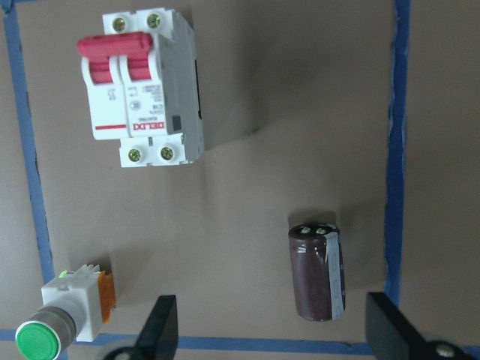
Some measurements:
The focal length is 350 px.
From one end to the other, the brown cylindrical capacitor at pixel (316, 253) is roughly 57mm.
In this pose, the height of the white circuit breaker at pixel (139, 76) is 74mm.
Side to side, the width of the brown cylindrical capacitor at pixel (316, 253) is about 28mm.
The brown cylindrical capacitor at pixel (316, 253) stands 27mm high.
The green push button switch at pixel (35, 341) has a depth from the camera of 191mm.
